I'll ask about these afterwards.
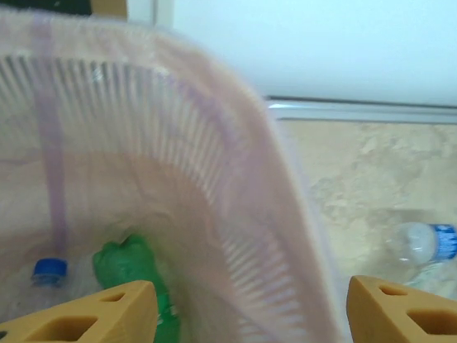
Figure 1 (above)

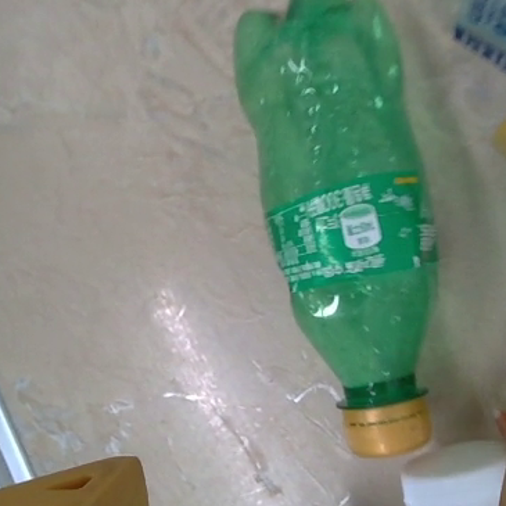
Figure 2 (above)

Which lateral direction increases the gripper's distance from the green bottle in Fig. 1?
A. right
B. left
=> A
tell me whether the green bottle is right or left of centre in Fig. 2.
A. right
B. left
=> A
